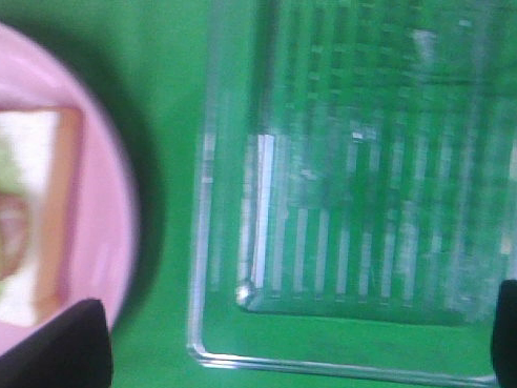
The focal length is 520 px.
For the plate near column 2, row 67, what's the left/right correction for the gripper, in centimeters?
Left by 14.3 cm
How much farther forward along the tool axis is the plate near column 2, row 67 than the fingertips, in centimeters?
~17.6 cm
